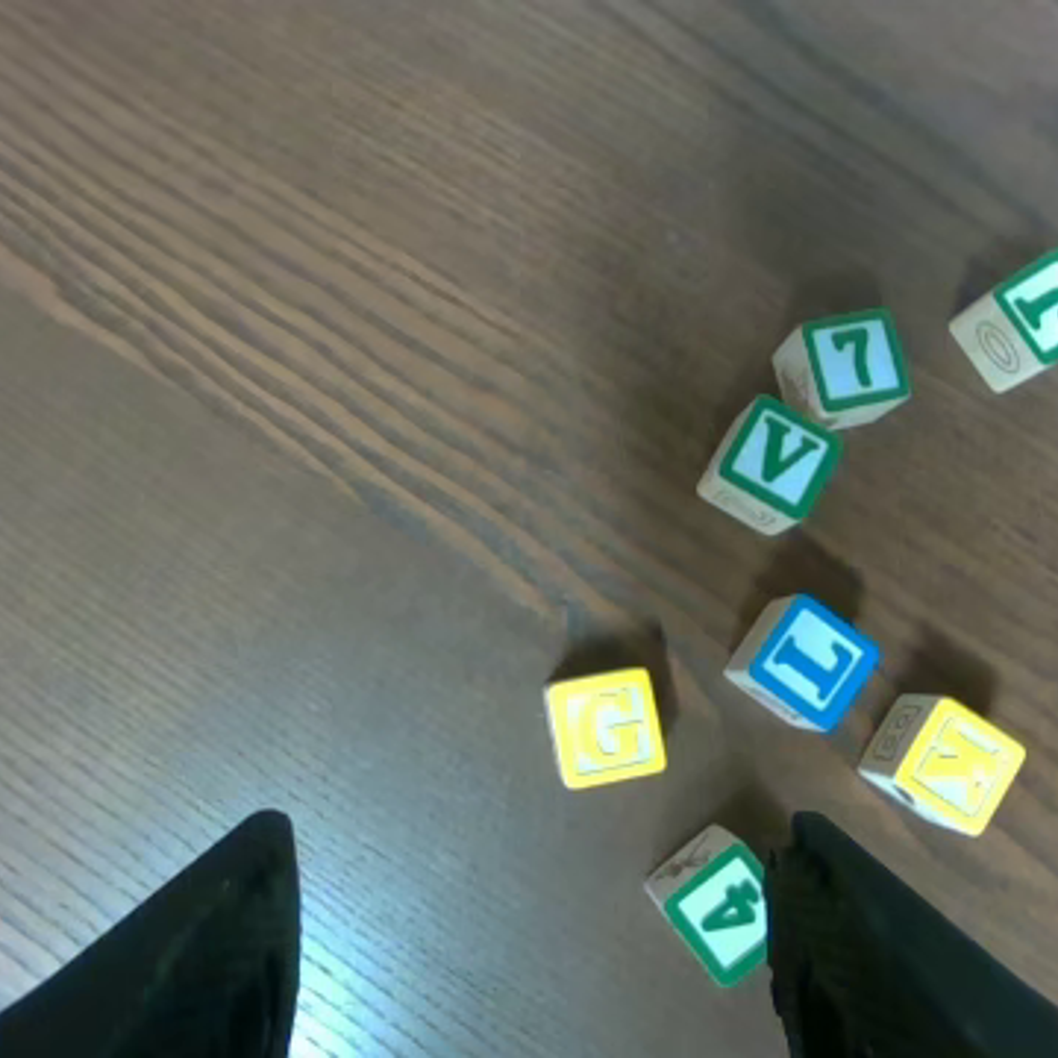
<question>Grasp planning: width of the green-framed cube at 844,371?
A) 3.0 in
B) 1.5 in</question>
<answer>B)</answer>
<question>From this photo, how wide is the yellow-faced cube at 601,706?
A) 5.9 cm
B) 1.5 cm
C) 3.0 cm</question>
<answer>C)</answer>
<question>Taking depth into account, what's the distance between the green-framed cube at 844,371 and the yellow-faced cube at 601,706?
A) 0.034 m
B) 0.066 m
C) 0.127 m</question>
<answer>C)</answer>
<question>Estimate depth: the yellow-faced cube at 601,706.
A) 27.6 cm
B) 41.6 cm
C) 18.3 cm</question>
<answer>A)</answer>
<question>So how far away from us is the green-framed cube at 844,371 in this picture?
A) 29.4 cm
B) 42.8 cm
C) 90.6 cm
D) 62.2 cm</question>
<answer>A)</answer>
